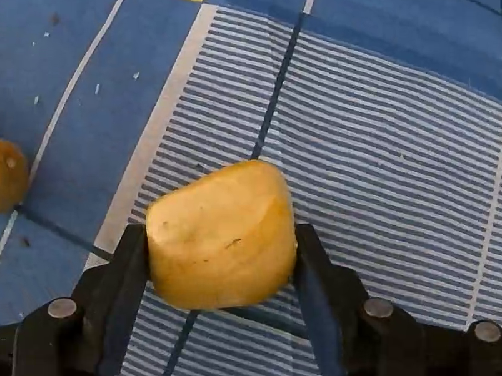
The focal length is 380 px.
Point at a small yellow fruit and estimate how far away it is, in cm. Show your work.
Pixel: (220, 238)
Edges: (148, 242), (294, 228)
Span in the image = √((294 - 148)² + (242 - 228)²) = 147 px
Actual span ≈ 4.1 cm
Distance = focal length · actual span / span in the image = 380 · 4.1 / 147 = 10.6 cm
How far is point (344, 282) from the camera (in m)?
0.089
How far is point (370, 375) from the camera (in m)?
0.062
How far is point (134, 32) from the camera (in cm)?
15.2
